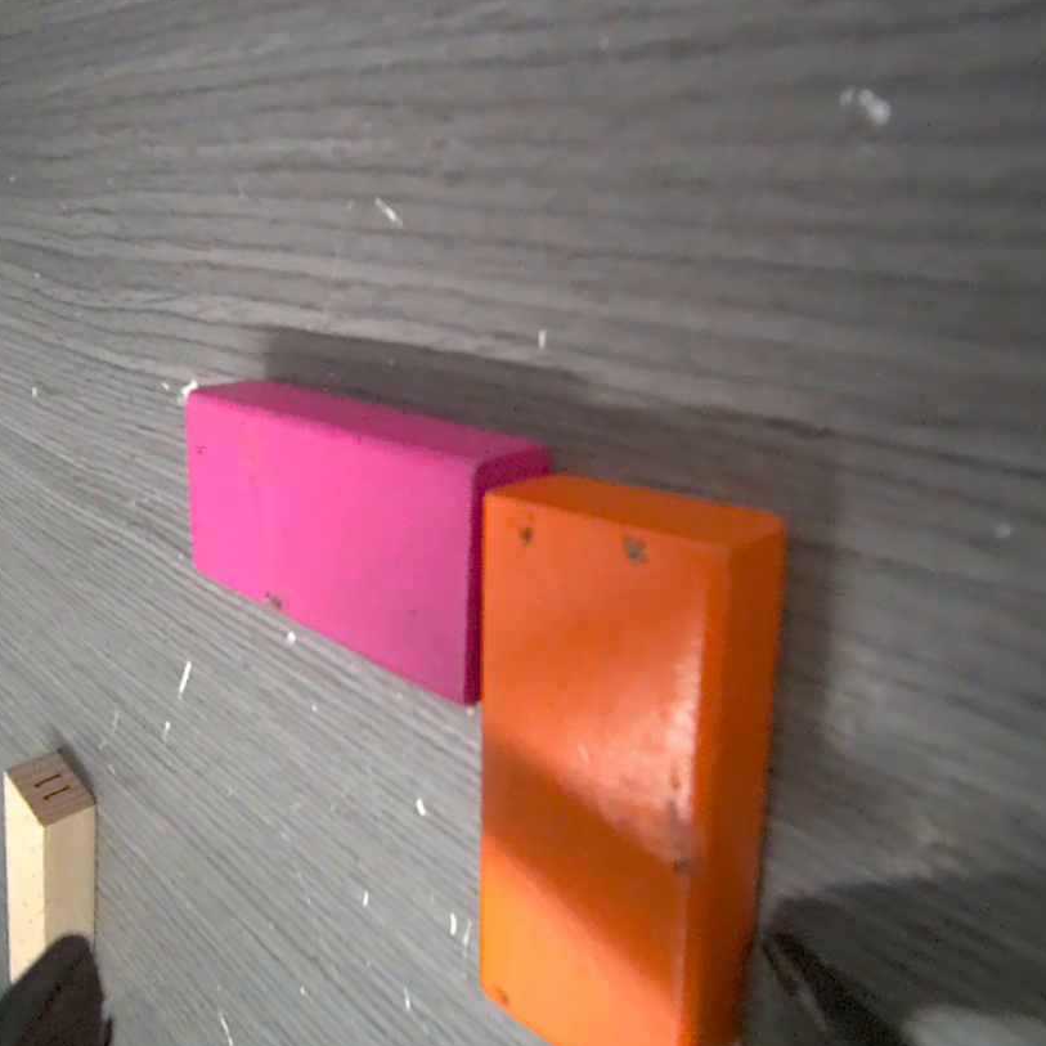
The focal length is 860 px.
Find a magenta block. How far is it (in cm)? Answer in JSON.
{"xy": [344, 489], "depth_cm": 11.0}
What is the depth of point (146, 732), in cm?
19.7
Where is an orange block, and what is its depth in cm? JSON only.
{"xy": [634, 586], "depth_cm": 8.2}
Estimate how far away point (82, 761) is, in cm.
22.8
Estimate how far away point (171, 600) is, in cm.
17.9
